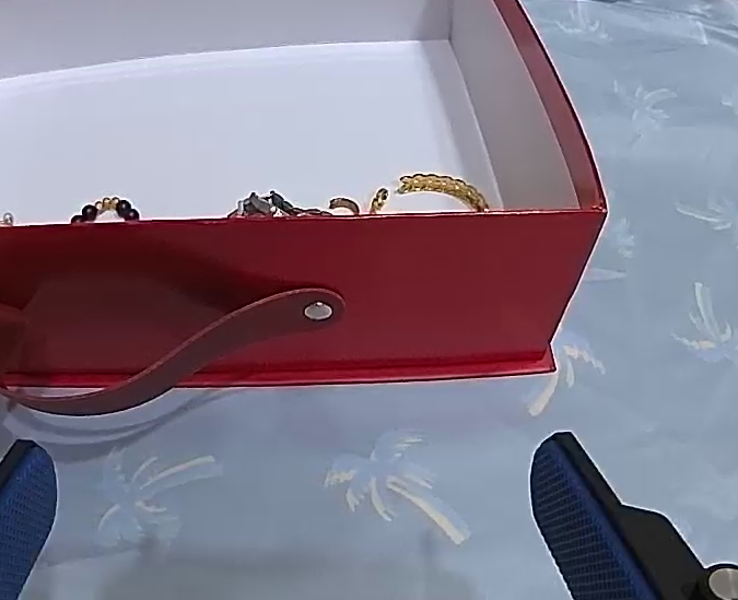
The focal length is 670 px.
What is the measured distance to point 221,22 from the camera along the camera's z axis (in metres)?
0.40

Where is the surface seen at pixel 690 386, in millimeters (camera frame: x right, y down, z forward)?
(143, 39, 275)

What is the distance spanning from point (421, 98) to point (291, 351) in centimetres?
19.5

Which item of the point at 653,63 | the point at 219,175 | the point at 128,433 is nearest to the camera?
the point at 128,433

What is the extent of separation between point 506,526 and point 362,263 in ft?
0.35

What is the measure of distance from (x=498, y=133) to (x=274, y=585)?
0.792 feet

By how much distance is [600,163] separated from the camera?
0.38 meters

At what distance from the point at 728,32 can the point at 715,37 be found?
1.7 cm

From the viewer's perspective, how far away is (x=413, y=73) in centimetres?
40.0

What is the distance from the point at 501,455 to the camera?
0.25m

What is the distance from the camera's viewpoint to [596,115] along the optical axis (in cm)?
39.5

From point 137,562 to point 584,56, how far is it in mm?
398

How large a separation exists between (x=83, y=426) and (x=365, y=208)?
6.64 inches

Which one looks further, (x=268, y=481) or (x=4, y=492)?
(x=268, y=481)

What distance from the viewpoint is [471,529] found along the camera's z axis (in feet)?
0.75

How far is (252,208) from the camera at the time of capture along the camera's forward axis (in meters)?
0.31

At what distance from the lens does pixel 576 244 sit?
22.3 cm

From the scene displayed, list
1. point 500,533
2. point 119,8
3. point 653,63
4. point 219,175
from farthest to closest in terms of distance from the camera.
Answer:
point 653,63, point 119,8, point 219,175, point 500,533

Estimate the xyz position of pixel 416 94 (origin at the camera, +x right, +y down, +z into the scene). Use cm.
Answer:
(2.9, -12.1, 38.8)

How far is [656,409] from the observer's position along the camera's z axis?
267mm

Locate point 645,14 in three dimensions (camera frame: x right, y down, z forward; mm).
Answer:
(212, -209, 447)

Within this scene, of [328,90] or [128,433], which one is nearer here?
[128,433]

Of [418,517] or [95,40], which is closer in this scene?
[418,517]
